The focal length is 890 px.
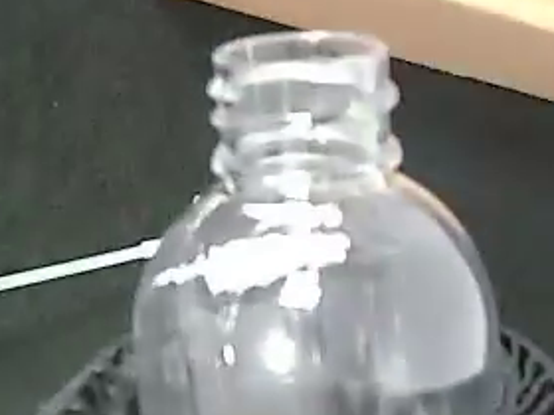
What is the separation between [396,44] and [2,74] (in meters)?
0.109

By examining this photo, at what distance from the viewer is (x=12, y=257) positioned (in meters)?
0.247

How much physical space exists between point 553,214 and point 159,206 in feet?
0.404

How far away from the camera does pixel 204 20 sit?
0.263 metres

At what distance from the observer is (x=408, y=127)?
0.271 meters

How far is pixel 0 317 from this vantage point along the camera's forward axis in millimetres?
245

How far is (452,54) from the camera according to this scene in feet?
0.853

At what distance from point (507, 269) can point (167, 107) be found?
114 millimetres

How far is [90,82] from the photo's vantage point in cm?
25.5

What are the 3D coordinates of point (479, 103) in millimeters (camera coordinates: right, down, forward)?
(64, -33, 277)

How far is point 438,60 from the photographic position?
26.8cm

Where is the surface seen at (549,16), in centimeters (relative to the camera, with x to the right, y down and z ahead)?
(7.0, -5.0, 22.6)

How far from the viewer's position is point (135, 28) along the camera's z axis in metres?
0.259

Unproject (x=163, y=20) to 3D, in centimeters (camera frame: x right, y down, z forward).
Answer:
(-3.2, -5.3, 26.1)

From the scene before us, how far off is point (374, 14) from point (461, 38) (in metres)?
0.025

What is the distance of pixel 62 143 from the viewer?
0.252 metres

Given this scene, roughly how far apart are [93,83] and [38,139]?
21 millimetres
